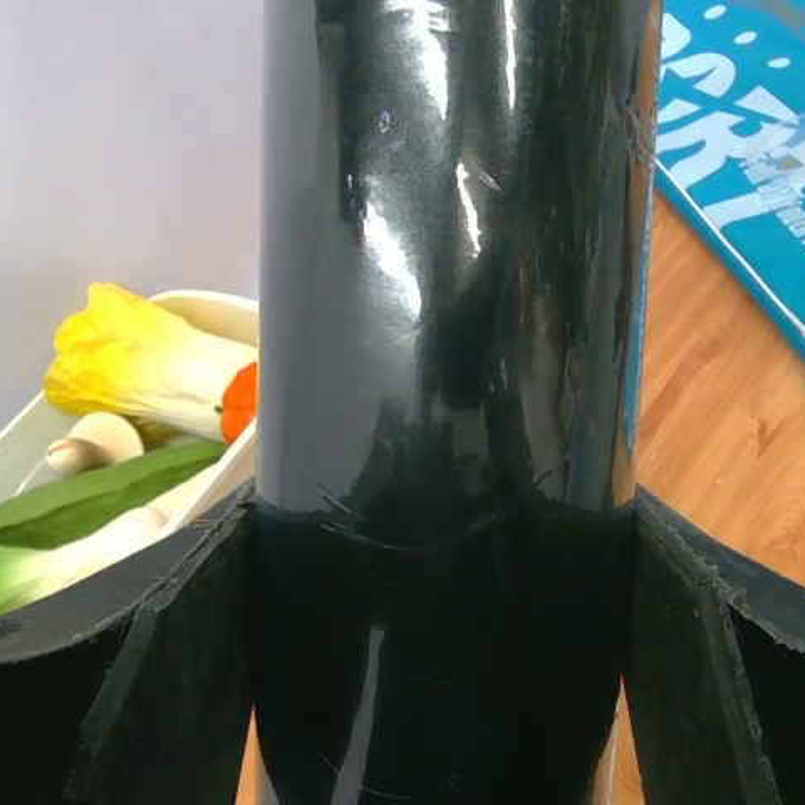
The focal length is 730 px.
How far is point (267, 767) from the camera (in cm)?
12.0
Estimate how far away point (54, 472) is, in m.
0.608
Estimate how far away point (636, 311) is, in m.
0.110
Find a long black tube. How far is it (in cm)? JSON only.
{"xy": [460, 109], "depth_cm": 9.3}
